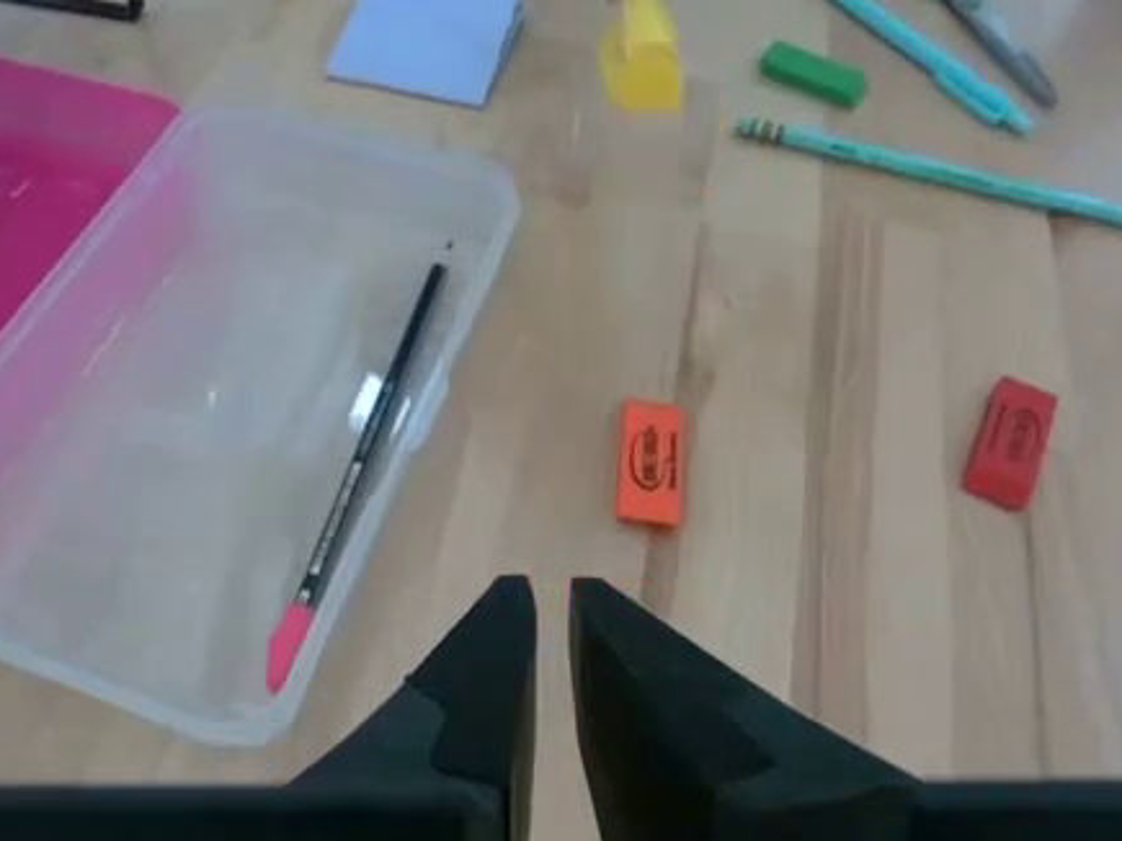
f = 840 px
Input: Is it true that the red eraser at (1012, 439) is anywhere but the right half of the image?
Output: no
Input: Suppose the flat orange eraser at (651, 460) slid a tiny bit left within the picture. Would its on-screen distance from the red eraser at (1012, 439) grow?
Output: yes
